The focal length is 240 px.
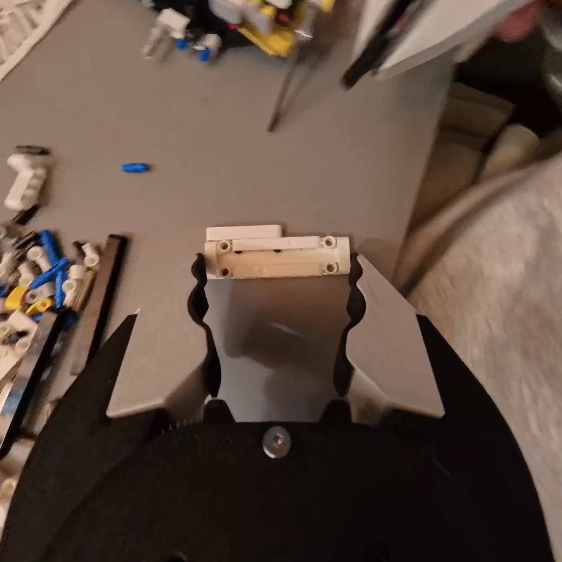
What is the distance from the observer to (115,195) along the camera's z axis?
15.4 centimetres

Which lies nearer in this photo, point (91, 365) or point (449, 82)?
point (91, 365)

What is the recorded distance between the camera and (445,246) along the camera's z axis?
15.1 cm

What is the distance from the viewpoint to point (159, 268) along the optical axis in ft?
0.492

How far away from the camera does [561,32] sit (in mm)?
129

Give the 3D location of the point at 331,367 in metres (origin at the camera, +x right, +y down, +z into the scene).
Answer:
(0.031, 0.053, 0.144)

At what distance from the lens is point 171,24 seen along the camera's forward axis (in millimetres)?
151

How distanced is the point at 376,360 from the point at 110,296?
0.155 m

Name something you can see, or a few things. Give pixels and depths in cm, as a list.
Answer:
- stray blue pin (135, 167): 15.2 cm
- white lego beam assembly (275, 258): 14.6 cm

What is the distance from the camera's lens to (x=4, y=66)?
16.2 cm

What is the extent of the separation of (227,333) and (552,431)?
0.155 meters

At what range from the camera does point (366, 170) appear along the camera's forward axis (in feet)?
0.510

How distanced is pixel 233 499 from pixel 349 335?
5.4 centimetres

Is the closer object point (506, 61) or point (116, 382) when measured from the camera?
point (116, 382)

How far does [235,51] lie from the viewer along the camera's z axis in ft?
0.537

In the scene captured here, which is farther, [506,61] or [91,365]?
[506,61]

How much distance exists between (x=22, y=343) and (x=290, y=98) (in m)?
0.226

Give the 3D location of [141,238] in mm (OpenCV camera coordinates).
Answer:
(-90, -27, 152)
